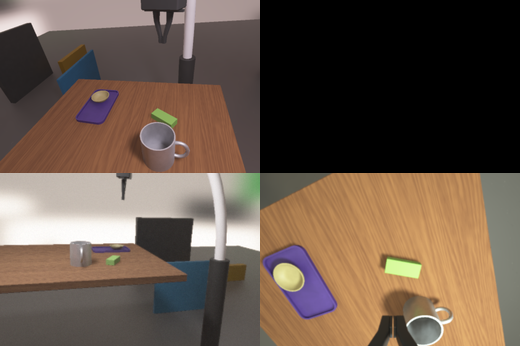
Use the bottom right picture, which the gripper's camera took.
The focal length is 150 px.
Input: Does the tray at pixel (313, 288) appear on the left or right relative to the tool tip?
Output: left
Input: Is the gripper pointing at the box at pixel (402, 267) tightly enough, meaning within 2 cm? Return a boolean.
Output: false
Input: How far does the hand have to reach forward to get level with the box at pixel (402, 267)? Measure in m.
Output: 0.251 m
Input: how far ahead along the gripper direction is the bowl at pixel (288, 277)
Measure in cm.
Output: 27.6 cm
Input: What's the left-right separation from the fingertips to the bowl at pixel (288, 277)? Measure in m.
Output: left 0.285 m
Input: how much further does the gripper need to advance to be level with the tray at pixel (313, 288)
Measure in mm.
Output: 280 mm
